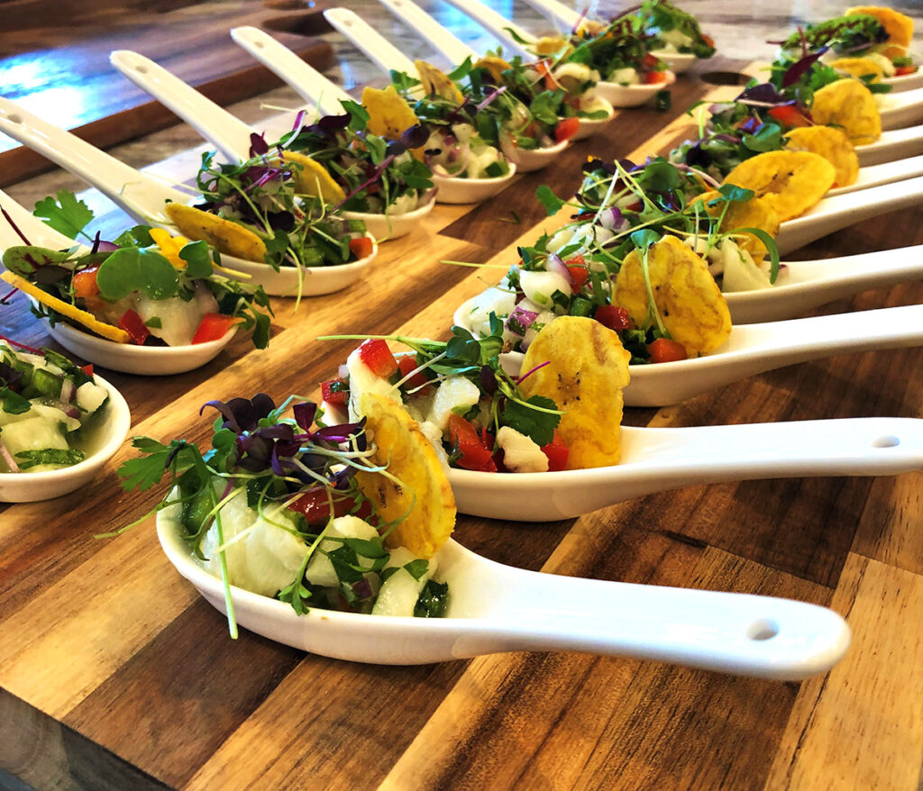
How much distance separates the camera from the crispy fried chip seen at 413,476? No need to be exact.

Depth: 251 millimeters.

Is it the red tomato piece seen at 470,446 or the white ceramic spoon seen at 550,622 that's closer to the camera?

Closer: the white ceramic spoon

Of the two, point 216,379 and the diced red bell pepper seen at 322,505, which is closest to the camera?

The diced red bell pepper seen at 322,505 is closer.

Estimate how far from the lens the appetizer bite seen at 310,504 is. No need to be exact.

Roughly 256 millimeters from the viewpoint.

